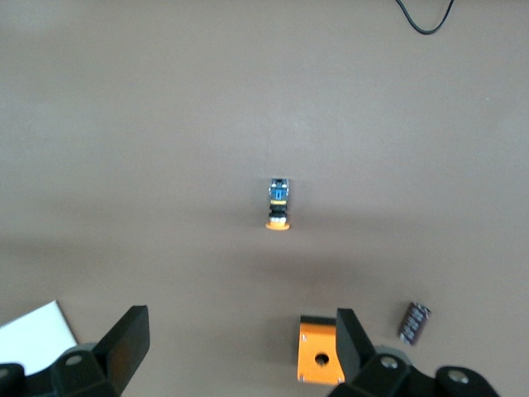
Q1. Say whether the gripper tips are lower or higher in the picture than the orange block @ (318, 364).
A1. Higher.

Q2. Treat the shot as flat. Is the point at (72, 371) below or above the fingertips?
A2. Below.

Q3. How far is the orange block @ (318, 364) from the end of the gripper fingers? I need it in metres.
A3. 0.386 metres.

